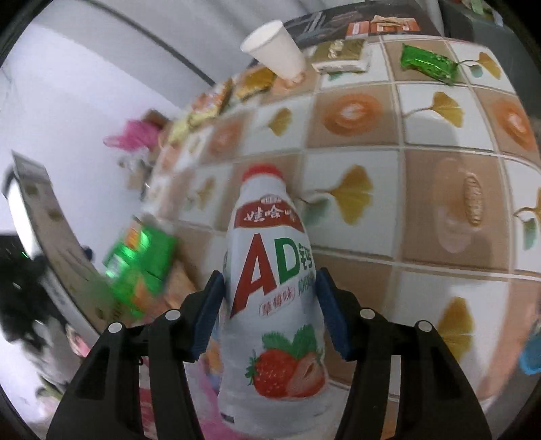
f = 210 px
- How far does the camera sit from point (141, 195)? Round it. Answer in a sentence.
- The scene depth at point (141, 195) is 1.19 metres.
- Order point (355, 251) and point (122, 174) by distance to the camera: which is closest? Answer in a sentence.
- Looking at point (355, 251) and point (122, 174), what sits nearer the lens is point (355, 251).
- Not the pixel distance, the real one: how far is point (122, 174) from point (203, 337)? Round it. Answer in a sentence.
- The distance separating point (122, 174) and point (203, 337) is roughly 1.56 metres.
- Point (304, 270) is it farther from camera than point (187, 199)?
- no
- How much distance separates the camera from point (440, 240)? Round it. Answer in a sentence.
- The camera sees point (440, 240) at a depth of 0.10 metres.
